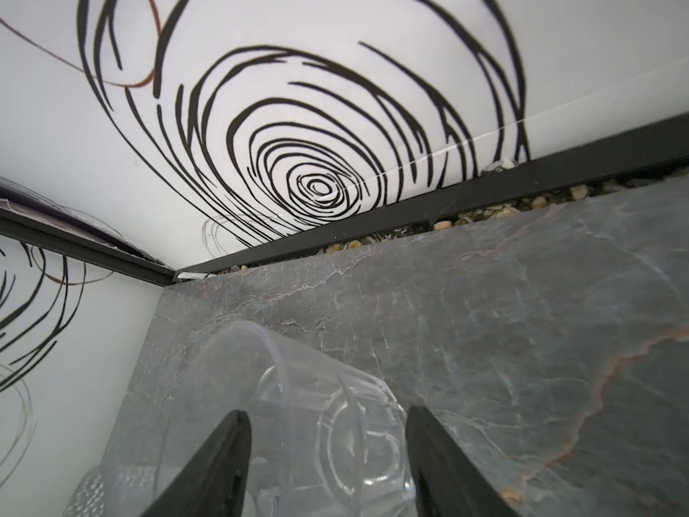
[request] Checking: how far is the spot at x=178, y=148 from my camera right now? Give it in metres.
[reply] 0.242m
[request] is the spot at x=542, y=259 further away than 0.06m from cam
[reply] yes
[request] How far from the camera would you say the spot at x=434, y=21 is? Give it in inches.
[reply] 5.2in
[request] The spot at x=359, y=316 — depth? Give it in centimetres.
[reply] 19.1cm
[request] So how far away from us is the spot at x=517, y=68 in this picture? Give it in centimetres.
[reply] 14.2cm
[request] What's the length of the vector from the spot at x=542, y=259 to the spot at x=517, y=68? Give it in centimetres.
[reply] 8.5cm
